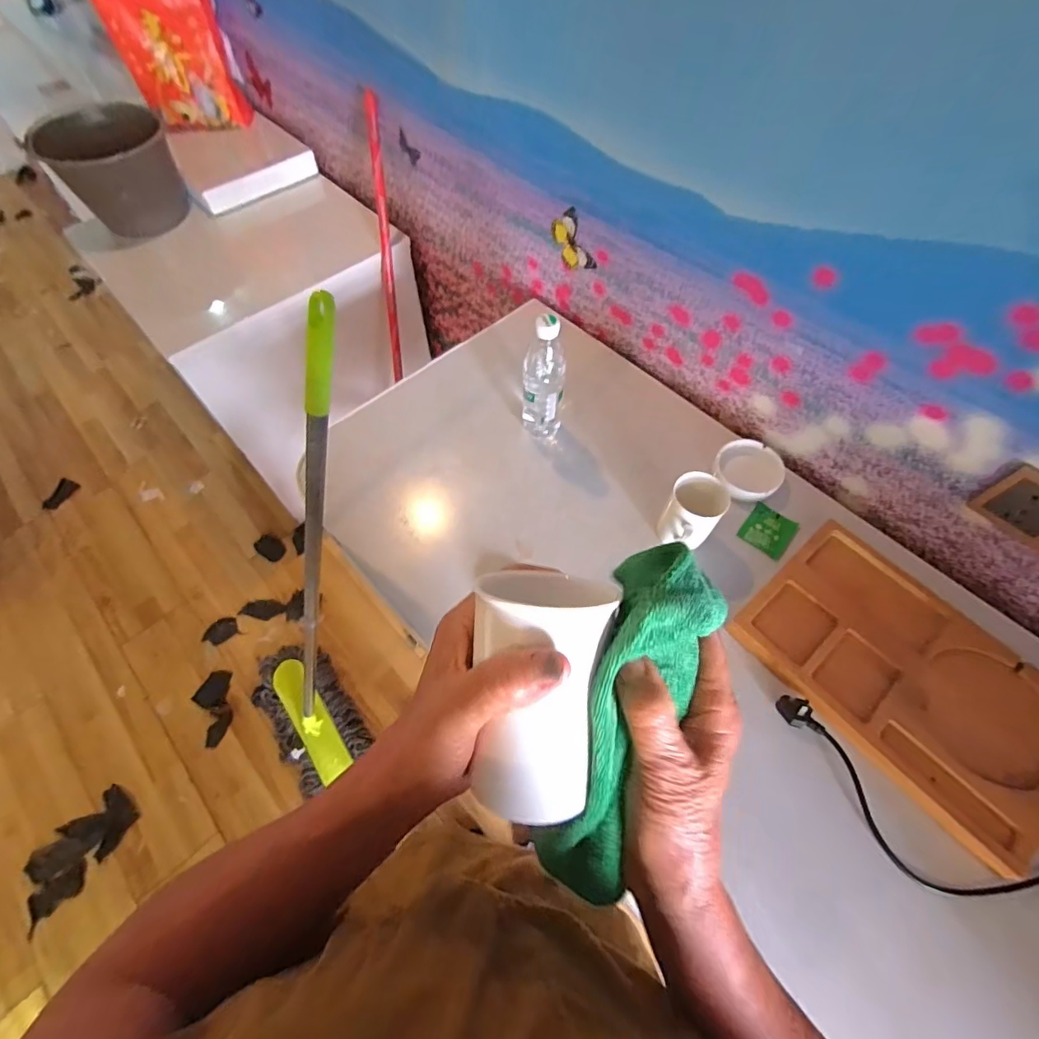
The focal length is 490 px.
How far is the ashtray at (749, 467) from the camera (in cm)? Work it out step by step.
Edge pixels: (712, 469), (786, 469)
Real size ≈ 10.8 cm
Apparent size = 786 - 712 = 74 px
Distance = focal length · real size / apparent size = 490 · 10.8 / 74 = 71.5 cm
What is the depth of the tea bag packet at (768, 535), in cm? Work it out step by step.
Edge pixels: (746, 517), (789, 545)
Real size ≈ 7.4 cm
Apparent size = √((789 - 746)² + (545 - 517)²) = 51 px
Distance = focal length · real size / apparent size = 490 · 7.4 / 51 = 71.1 cm
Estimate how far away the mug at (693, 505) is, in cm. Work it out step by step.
Edge pixels: (710, 474), (681, 543)
Real size ≈ 9.7 cm
Apparent size = √((710 - 681)² + (543 - 474)²) = 75 px
Distance = focal length · real size / apparent size = 490 · 9.7 / 75 = 63.4 cm
